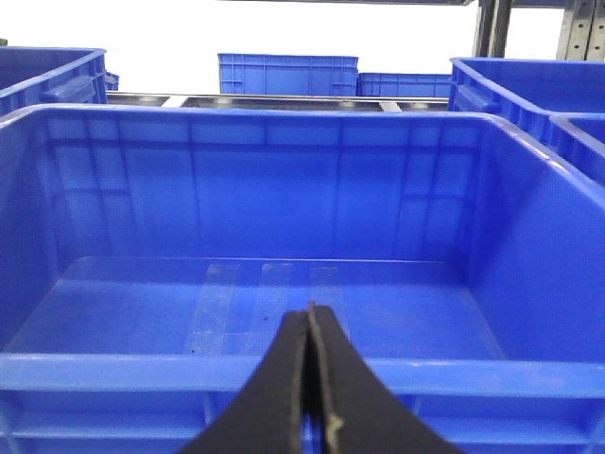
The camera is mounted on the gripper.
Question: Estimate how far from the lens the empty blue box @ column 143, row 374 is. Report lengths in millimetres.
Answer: Roughly 147mm.

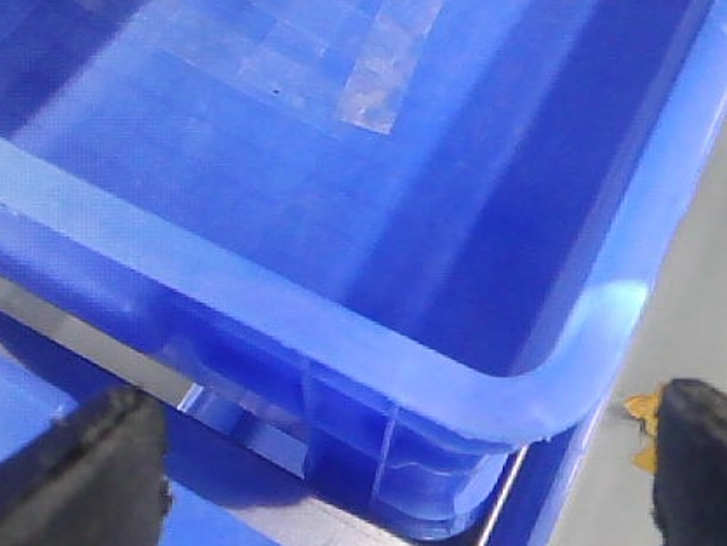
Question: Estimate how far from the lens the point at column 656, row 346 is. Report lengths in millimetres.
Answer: Roughly 1168mm.

